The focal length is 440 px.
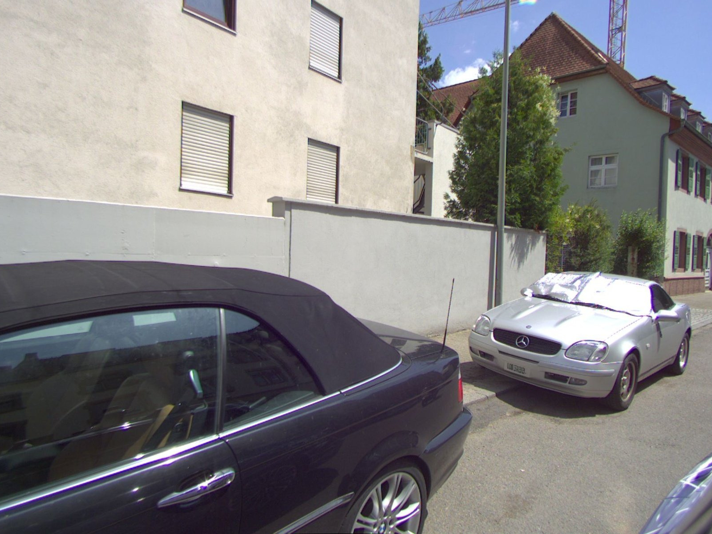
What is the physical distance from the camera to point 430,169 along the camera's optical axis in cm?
1254

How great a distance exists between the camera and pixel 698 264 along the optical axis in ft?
71.0

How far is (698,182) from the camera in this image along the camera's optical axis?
2134 cm

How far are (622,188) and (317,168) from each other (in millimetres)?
16300

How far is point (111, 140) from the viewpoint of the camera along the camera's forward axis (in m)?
5.99

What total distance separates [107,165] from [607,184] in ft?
66.7

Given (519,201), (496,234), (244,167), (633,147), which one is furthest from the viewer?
(633,147)

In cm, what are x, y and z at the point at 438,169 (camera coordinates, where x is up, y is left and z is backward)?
(267, -232, -1266)

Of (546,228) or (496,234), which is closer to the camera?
(496,234)

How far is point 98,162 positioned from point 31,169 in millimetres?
787

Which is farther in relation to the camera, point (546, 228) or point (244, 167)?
point (546, 228)

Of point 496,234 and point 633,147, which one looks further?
point 633,147

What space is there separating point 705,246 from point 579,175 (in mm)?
8149

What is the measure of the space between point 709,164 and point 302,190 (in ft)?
77.6

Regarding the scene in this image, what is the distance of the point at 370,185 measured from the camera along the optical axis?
10319mm

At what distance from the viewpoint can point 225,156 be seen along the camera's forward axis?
7.43 m

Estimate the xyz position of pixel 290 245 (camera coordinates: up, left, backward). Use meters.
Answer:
(0.26, 0.82, -5.51)

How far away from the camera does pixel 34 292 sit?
1314mm

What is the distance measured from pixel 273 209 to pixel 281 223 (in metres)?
0.31

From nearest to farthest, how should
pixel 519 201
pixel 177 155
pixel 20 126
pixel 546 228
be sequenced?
pixel 20 126 < pixel 177 155 < pixel 519 201 < pixel 546 228

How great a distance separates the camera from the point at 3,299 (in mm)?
1226

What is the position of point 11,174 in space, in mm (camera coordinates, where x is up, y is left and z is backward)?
(1070, 4151, -5147)

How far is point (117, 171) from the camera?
239 inches
